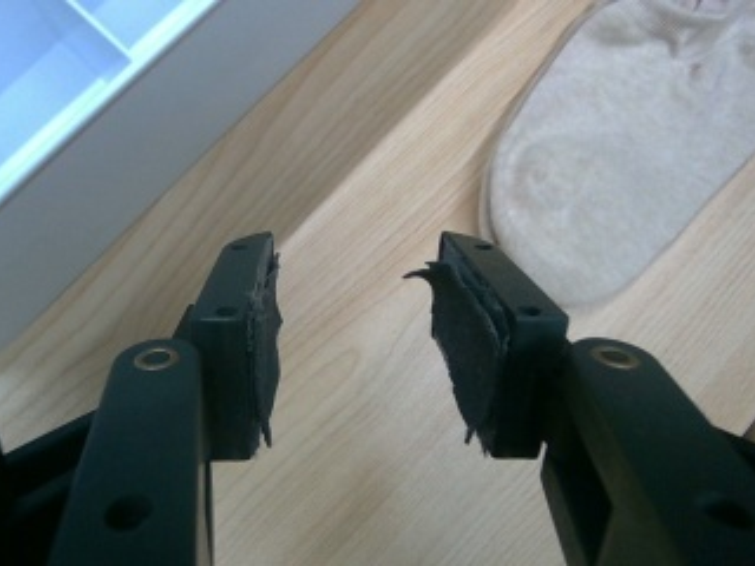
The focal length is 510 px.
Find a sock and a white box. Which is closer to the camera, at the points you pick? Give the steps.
Sock: at (635, 130), depth ≈ 20.6 cm
White box: at (46, 222), depth ≈ 13.0 cm
Depths: 13.0 < 20.6
Closer: white box
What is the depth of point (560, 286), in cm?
19.5
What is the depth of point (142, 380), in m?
0.071
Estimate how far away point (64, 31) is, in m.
0.179
